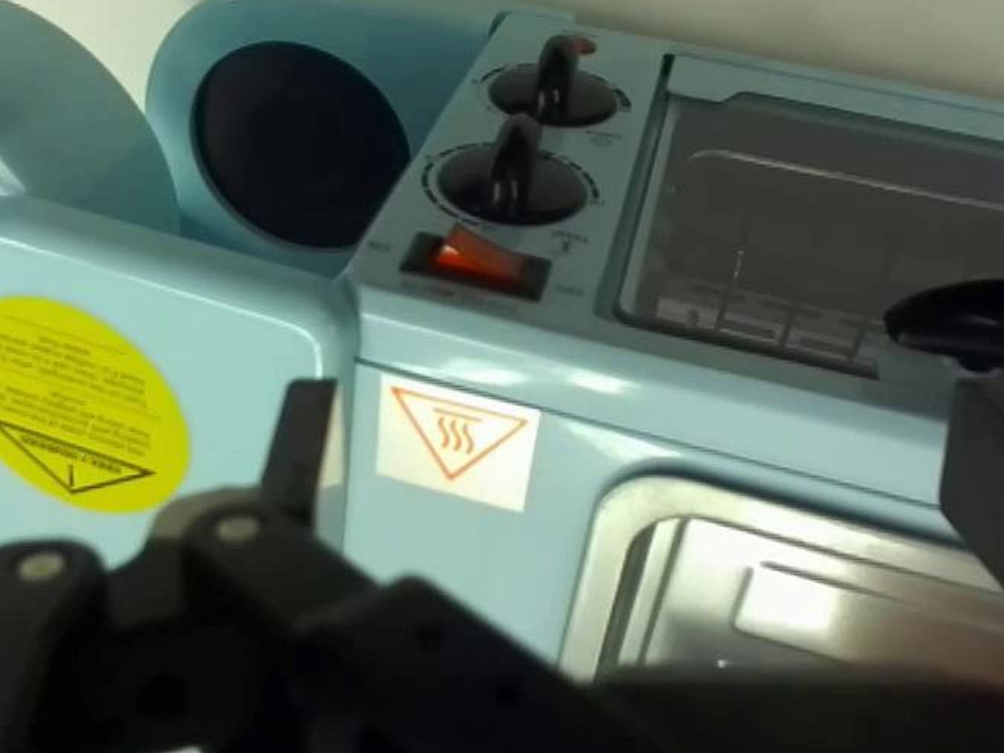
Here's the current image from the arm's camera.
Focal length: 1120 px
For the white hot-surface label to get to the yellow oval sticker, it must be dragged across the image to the left.
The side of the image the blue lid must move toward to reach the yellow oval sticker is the left.
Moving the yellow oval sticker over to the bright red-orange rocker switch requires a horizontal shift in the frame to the right.
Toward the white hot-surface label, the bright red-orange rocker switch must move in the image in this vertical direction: down.
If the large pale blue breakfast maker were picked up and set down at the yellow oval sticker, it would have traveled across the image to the left.
